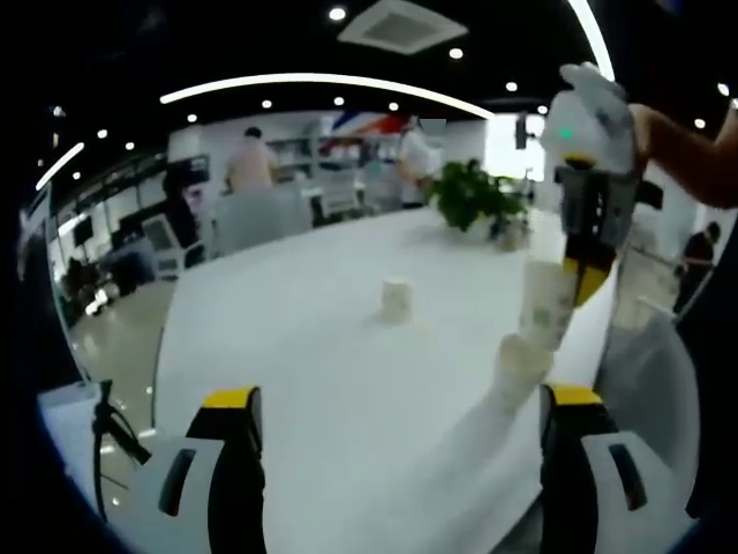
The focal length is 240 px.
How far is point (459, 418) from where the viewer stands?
0.924 ft

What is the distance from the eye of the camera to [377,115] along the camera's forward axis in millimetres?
5060

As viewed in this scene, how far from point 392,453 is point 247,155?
2413mm

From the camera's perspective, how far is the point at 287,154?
4.20 metres

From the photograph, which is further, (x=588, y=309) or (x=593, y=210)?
(x=588, y=309)

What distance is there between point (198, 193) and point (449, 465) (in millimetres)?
3185

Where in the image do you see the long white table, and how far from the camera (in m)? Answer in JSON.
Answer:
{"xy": [323, 346], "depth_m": 0.414}

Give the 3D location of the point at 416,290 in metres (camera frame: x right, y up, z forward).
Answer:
(0.056, -0.015, 0.590)

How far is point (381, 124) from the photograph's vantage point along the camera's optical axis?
5.18 meters

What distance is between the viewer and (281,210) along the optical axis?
1031 millimetres

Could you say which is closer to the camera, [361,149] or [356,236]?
[356,236]

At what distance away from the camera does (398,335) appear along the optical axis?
443mm

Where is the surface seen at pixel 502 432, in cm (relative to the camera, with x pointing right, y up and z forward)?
(14.0, -19.1, 25.3)

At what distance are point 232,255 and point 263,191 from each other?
12.94 inches

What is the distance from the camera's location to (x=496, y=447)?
234 millimetres

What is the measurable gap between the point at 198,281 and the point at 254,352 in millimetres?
533

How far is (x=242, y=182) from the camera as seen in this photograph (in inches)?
70.45

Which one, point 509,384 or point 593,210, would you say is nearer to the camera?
point 593,210

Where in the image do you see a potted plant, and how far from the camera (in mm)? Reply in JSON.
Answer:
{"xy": [473, 196], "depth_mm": 735}
